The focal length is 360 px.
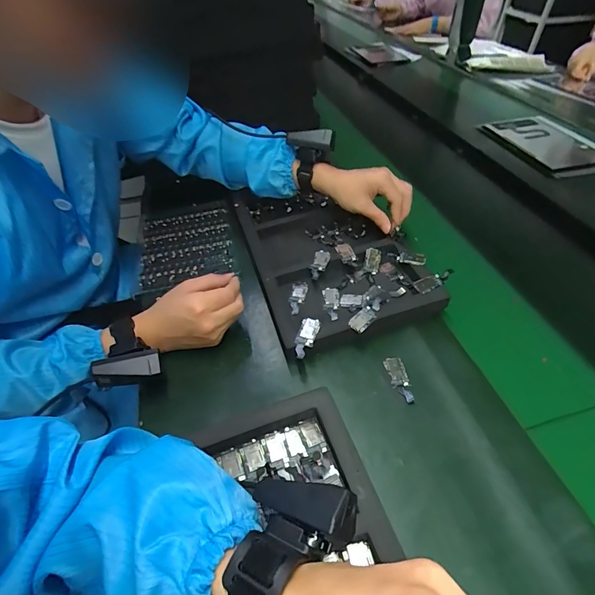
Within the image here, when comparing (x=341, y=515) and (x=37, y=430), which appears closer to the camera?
(x=341, y=515)

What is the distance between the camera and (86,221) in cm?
49.7

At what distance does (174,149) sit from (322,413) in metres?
0.475

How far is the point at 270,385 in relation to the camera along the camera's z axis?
1.355 ft

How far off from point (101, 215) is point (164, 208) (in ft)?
0.577

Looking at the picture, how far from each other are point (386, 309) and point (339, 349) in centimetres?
8.5

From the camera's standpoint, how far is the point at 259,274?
525 millimetres

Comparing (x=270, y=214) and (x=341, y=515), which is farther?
(x=270, y=214)

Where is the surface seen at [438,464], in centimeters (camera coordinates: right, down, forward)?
(14.2, 16.8, 36.3)

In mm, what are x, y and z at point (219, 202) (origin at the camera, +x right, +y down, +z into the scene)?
(-147, -180, 683)

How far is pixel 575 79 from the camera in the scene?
118.2cm

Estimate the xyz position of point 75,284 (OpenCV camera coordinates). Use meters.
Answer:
(-0.317, -0.018, 0.513)

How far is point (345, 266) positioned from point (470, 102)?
112.8 cm

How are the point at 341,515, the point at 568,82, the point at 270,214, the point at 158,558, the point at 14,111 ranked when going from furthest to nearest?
the point at 568,82 > the point at 270,214 > the point at 14,111 > the point at 341,515 > the point at 158,558

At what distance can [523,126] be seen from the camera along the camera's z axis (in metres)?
0.888

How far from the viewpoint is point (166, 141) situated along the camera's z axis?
571 mm

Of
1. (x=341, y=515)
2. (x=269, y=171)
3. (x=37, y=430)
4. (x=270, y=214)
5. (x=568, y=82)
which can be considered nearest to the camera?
(x=341, y=515)

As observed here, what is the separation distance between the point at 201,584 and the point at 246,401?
205mm

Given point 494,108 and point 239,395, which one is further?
point 494,108

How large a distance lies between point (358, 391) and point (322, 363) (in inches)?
2.00

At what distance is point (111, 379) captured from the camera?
38.3cm

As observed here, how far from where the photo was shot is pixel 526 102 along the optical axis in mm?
1244

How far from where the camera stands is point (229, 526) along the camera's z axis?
0.767 feet
